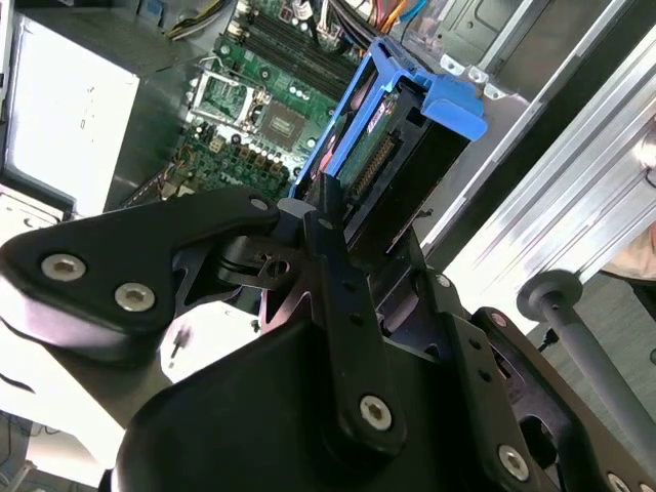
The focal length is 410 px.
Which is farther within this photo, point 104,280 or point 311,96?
point 311,96

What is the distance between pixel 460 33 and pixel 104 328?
415 millimetres

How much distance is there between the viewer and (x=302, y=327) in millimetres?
82

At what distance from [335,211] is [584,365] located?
461 millimetres

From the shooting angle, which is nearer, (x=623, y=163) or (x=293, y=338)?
(x=293, y=338)

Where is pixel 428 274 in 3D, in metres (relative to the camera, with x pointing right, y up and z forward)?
(0.033, -0.010, 0.131)

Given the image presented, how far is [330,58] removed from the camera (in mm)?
381

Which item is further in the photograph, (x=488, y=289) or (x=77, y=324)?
(x=488, y=289)

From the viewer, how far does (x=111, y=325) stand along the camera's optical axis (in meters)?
0.062

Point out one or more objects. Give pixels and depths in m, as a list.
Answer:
- disk (410, 114): 0.125 m

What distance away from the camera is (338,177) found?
15.6 cm

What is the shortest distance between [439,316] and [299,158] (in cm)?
35.8

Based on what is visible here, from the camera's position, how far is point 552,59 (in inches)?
12.05

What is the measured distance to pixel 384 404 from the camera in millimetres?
67

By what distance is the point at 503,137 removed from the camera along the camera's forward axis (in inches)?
10.84

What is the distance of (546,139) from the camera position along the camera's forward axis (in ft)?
0.858

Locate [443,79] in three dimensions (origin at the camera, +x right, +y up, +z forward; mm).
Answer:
(36, 50, 124)
